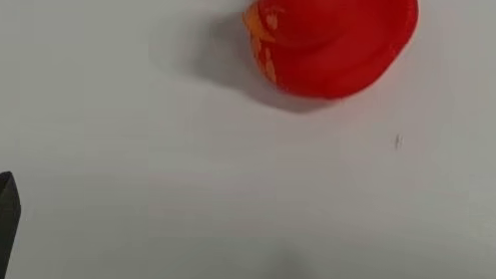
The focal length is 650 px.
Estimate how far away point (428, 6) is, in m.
0.214
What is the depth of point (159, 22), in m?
0.218
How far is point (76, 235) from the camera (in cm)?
20.4
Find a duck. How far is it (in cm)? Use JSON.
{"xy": [330, 18], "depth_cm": 17.7}
